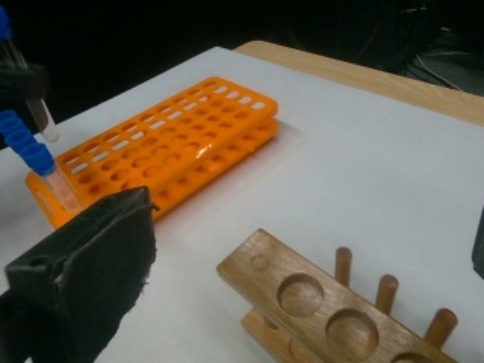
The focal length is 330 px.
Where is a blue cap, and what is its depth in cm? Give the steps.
Pixel: (35, 155)
Opposite edges: (29, 167), (48, 152)
Size in pixels = sqrt((48 - 29)^2 + (167 - 152)^2) = 24 px
Real size ≈ 1.6 cm
Depth = focal length * real size / size in pixels = 330 * 1.6 / 24 = 22.0 cm
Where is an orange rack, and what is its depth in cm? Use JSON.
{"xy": [171, 147], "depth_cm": 32.8}
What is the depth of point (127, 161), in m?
0.318
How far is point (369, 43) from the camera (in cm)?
148.8
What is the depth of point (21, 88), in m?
0.266
